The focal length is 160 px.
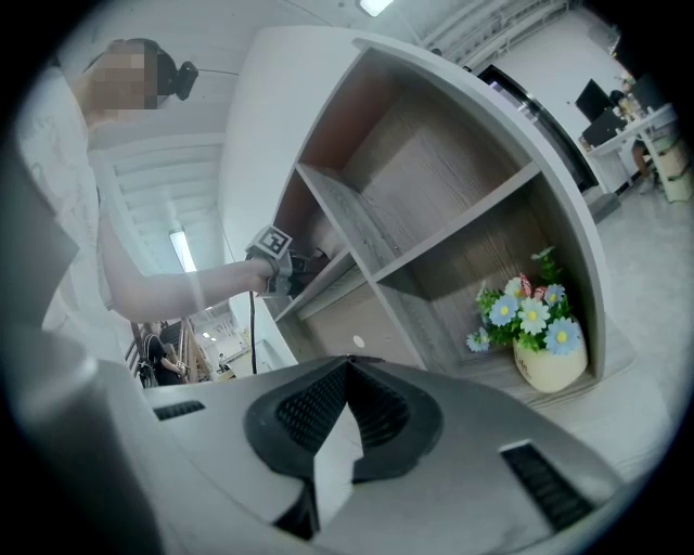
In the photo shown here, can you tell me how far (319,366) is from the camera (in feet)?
0.29

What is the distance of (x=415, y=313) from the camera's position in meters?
0.28

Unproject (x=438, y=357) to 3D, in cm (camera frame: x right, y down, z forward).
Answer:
(17.5, 16.1, 26.9)

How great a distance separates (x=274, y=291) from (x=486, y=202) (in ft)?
1.24

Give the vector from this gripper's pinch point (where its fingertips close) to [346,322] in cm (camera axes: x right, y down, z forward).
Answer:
(0.6, 12.3, 46.2)

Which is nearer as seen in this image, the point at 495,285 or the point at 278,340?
the point at 495,285

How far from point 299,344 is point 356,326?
35.8cm

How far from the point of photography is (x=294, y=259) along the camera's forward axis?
369 millimetres

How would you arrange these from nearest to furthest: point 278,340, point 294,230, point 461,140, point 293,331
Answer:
point 461,140 → point 294,230 → point 293,331 → point 278,340

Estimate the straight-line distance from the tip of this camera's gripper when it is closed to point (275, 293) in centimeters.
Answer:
27.5

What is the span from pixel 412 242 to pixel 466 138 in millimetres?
223

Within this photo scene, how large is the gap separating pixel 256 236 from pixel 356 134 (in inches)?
12.10

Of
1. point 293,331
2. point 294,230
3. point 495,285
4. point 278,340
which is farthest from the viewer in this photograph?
point 278,340

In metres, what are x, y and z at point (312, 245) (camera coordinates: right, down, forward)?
(-0.119, -0.097, 0.564)

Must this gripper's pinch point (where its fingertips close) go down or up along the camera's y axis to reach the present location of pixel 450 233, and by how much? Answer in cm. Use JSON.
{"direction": "up", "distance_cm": 9.7}

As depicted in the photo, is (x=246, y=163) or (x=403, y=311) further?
(x=246, y=163)

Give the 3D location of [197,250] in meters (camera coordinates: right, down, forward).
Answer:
(-2.525, -0.377, 2.209)

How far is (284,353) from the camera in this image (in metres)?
1.36

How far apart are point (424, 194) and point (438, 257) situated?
0.13 m

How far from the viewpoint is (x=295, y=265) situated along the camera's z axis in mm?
370

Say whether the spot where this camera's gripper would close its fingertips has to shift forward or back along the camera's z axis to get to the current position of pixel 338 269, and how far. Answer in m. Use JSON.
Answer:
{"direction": "forward", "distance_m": 0.267}

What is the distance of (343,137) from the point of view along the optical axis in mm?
284

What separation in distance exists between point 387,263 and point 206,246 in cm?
318.0

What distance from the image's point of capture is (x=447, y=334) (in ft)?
1.06

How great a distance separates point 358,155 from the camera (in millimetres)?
341

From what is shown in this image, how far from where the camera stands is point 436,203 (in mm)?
273

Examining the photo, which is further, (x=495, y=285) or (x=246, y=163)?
(x=246, y=163)
